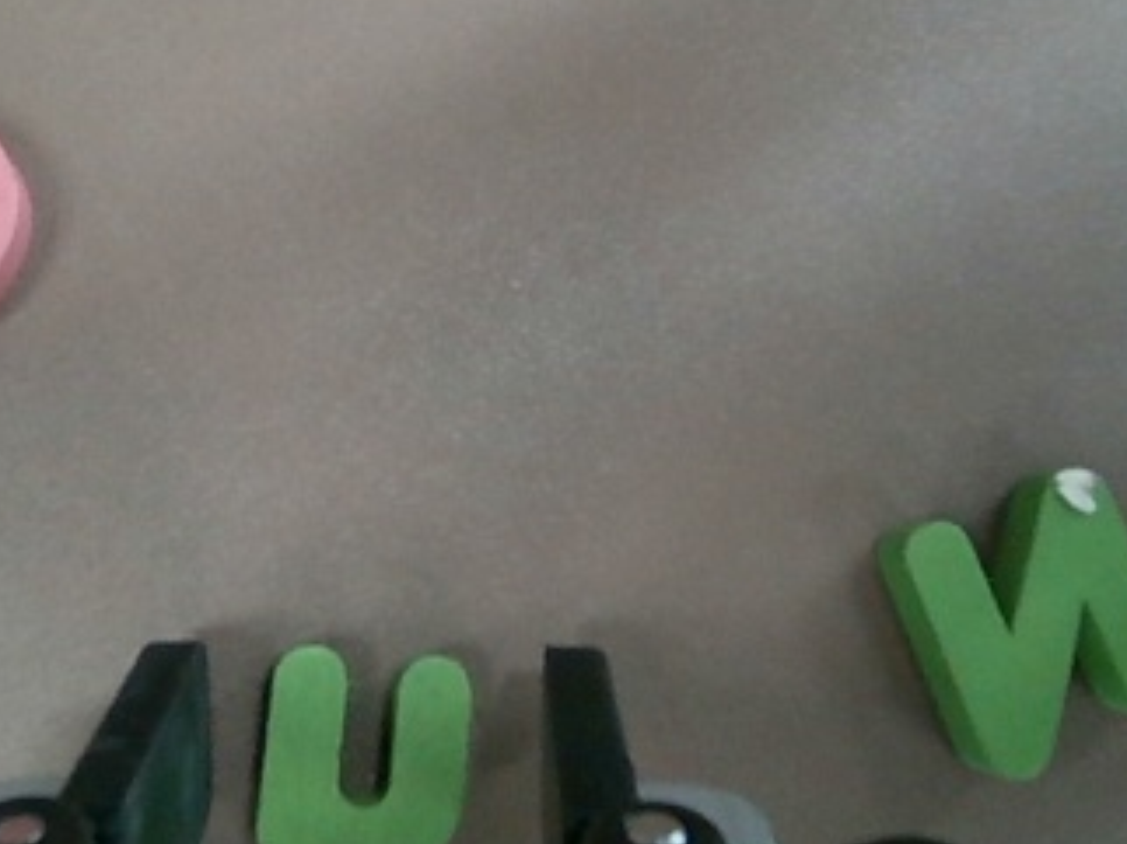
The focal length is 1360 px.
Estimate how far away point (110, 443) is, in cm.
16.6
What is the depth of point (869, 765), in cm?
16.7
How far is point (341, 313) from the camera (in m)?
0.173
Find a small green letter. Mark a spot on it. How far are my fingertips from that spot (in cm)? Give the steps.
Where the fingertips would meet: at (374, 773), depth ≈ 16.4 cm
Small green letter: at (313, 824), depth ≈ 15.2 cm
Ahead = object depth − fingertip depth = 15.2 − 16.4 = -1.2 cm
Right of the fingertips ≈ -0.6 cm
Down from the fingertips ≈ 0.1 cm
Total distance = √(ahead² + right² + down²) = √((-1.2)² + (-0.6)² + 0.1²) = 1.3 cm
